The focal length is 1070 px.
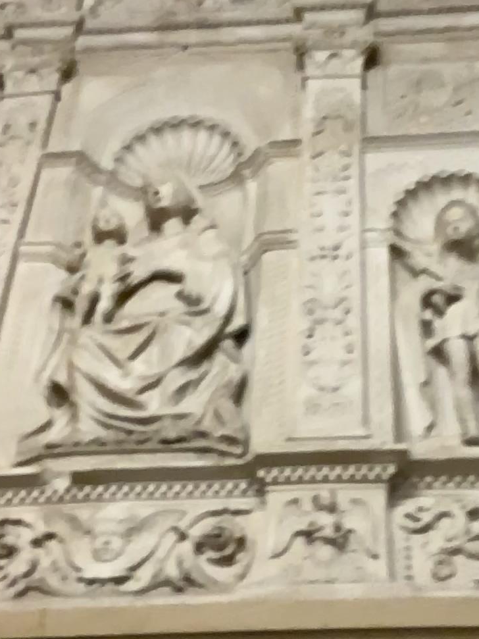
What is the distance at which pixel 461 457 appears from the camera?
194cm

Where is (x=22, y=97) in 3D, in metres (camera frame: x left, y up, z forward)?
(0.57, 0.58, 2.86)

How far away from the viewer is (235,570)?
1836mm

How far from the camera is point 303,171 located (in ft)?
8.29

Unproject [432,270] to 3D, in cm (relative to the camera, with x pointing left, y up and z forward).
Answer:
(-42, 11, 230)

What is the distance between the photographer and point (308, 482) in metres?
1.93

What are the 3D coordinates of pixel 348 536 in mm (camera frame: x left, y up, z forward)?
(-190, -378, 1851)

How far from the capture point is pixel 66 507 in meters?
1.99

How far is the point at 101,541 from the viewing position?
6.33ft

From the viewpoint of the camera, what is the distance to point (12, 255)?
2461 millimetres

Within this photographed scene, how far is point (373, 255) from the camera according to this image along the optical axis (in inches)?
91.5

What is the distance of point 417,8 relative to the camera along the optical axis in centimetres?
286

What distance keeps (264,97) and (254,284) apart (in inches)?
25.5
